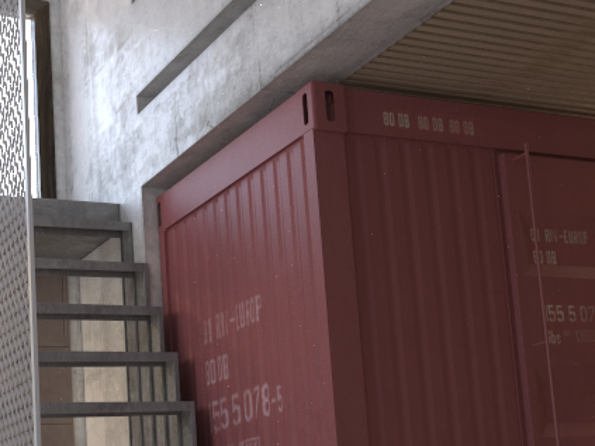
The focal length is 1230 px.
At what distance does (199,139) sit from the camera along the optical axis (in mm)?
6532

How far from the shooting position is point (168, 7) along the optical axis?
7.02m

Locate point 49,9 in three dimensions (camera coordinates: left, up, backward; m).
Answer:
(1.73, 1.48, -8.80)

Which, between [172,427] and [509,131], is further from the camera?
[172,427]

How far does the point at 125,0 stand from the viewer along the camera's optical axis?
25.1ft

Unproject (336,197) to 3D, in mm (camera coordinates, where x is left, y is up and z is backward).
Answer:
(-178, 110, -5594)

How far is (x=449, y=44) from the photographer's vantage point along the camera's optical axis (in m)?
5.57

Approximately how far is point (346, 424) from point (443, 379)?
587 millimetres

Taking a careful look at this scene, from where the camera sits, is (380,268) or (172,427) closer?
(380,268)

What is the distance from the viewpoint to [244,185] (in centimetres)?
628

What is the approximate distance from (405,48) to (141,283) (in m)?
2.41

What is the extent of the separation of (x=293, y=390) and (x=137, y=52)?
2.64 m

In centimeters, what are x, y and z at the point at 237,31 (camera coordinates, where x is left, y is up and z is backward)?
(30, 93, -618)

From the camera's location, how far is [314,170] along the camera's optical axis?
5.59 meters

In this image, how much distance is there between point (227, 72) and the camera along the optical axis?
6255 millimetres

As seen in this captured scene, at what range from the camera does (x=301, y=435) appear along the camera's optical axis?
5592mm

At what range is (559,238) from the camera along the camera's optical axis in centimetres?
617

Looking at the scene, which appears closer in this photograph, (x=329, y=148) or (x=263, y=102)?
(x=329, y=148)

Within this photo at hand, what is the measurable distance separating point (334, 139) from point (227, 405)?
1.57 meters

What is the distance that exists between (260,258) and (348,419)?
109cm

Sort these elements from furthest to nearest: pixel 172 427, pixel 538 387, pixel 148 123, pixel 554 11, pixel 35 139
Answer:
pixel 35 139
pixel 148 123
pixel 172 427
pixel 538 387
pixel 554 11

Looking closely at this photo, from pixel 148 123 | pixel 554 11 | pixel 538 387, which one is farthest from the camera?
pixel 148 123

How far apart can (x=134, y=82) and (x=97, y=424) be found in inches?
84.3
